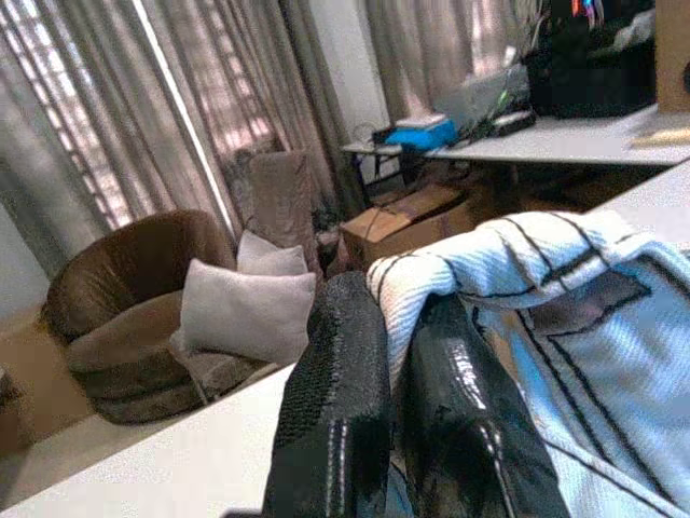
Looking through the camera, the surface at (654,359) is about 4.1 inches away.
Looking through the camera, the surface at (648,446) is about 4.2 inches away.
Looking through the camera, the surface at (664,385) is about 4.1 inches away.
Looking through the camera, the surface at (507,286) is about 3.3 inches away.
Looking through the camera, the surface at (520,277) is about 3.3 inches away.
